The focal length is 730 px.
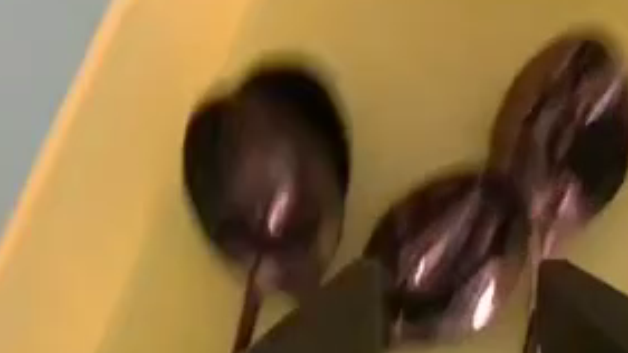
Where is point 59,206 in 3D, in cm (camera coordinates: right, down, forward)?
(-5.1, 0.6, 15.4)

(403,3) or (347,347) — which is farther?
(403,3)

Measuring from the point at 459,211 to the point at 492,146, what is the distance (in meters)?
0.024

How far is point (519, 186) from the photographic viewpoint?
0.184 m

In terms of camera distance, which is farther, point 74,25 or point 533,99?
point 74,25

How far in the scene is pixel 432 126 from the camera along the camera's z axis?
203mm

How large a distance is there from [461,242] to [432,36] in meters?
0.061

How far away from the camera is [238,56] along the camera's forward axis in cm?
20.7

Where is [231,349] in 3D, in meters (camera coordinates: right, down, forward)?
(-0.022, 0.047, 0.202)

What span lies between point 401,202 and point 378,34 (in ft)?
0.164

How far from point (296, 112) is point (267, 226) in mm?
30

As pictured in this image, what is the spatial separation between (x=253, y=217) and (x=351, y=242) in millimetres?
33

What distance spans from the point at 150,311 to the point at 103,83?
0.077 metres

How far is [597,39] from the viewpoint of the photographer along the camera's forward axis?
0.180m

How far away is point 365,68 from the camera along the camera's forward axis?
8.06 inches

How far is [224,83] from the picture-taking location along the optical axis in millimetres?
207

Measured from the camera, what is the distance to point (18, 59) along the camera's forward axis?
0.700 ft

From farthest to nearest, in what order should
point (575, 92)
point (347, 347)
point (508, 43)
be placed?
point (508, 43)
point (575, 92)
point (347, 347)

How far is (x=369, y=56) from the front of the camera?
20.5cm

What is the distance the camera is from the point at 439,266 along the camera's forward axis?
180 millimetres

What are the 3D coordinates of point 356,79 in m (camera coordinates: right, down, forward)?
(0.013, -0.028, 0.205)

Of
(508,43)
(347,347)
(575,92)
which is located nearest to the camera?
(347,347)
